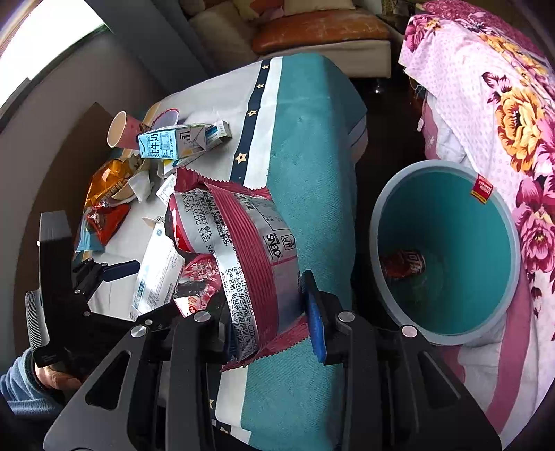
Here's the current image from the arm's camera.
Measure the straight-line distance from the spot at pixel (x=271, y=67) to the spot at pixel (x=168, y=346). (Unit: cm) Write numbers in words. forty-six centimetres
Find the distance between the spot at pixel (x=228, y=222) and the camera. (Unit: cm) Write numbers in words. nine centimetres
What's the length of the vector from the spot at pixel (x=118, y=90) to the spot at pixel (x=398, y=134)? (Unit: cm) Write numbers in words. one hundred eighteen centimetres
